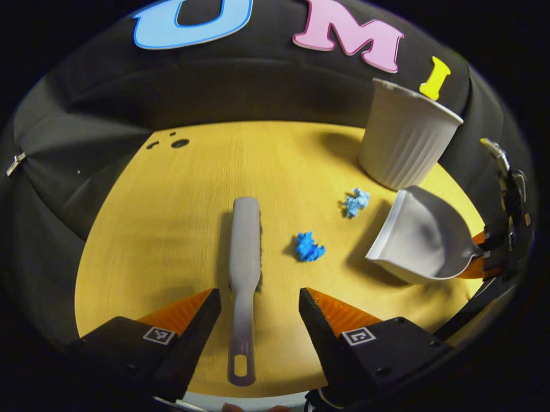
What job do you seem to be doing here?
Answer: Sweeping up crumpled scraps
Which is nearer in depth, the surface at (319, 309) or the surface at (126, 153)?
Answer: the surface at (319, 309)
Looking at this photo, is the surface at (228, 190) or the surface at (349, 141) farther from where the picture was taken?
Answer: the surface at (349, 141)
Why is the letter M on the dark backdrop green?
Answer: The letter M is pink, not green.
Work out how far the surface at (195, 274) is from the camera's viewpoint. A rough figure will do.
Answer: 203 millimeters
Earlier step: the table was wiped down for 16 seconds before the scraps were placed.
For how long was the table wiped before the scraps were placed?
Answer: 16 seconds
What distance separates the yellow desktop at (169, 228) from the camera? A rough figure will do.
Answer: 246 millimeters
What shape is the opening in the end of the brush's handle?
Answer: An elongated oval
